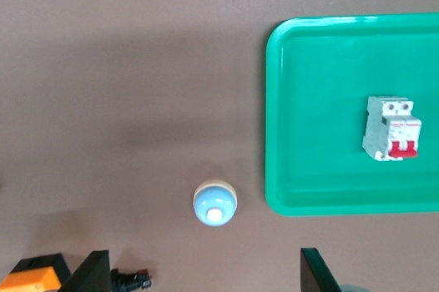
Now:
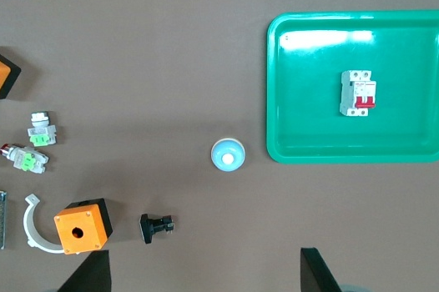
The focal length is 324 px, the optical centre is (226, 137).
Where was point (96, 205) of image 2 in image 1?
[50, 268]
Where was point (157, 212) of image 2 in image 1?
[130, 265]
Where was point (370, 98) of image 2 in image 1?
[410, 142]
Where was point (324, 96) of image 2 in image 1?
[342, 127]
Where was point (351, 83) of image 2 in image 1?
[385, 119]
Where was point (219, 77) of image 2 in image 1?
[200, 105]
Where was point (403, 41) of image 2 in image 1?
out of view
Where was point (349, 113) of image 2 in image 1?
[378, 156]
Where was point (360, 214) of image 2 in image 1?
[379, 263]
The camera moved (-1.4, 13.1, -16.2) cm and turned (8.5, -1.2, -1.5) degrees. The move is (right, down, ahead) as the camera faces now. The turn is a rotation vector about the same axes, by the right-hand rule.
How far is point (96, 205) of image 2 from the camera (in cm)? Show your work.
Same point in image 1: (50, 268)
Lens distortion: small
Corrected for the turn = (50, 268) rotated by (-8.5, 1.2, 1.5) degrees = (42, 321)
Parallax in y = 321 − 205 = 116 px
Pixels from centre = 321 − 137 = 184 px
Depth = (focal length × move down − pixels from centre × move ahead) ÷ parallax = (324 × 13.1 − 184 × (-16.2)) ÷ 116 = (4244.4 − (-2980.8)) ÷ 116 = 7225.2 ÷ 116 = 62.3 cm
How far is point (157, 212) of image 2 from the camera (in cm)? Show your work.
Same point in image 1: (130, 265)
Lens distortion: small
Corrected for the turn = (130, 265) rotated by (-8.5, 1.2, 1.5) degrees = (126, 321)
Parallax in y = 321 − 212 = 109 px
Pixels from centre = 321 − 137 = 184 px
Depth = (focal length × move down − pixels from centre × move ahead) ÷ parallax = (324 × 13.1 − 184 × (-16.2)) ÷ 109 = (4244.4 − (-2980.8)) ÷ 109 = 7225.2 ÷ 109 = 66.3 cm
